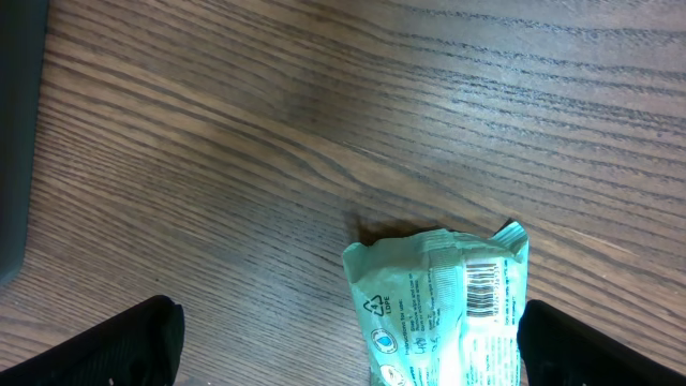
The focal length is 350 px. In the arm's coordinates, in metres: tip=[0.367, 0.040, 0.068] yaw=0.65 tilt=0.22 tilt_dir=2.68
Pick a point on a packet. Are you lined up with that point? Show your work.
Packet: pixel (436, 280)
Going straight down, the gripper lands at: (358, 223)
Gap right in the image ≈ 0.037 m
Gap up in the image ≈ -0.018 m
Image right, in the arm's axes = (cos(yaw), sin(yaw)) = (cos(0.65), sin(0.65)) = (0.796, 0.605)
Image up, in the arm's axes = (-sin(yaw), cos(yaw)) = (-0.605, 0.796)
Move = gap right · image right + gap up · image up = 0.037 · (0.796, 0.605) + (-0.018) · (-0.605, 0.796) = (0.040, 0.008) m
Target = tip + move = (0.367, 0.040) + (0.040, 0.008) = (0.407, 0.048) m
Distance to move = √(0.040² + 0.008²) = 0.041 m
Lined up (within 0.02 m)? 0.041 ≥ 0.02, so no
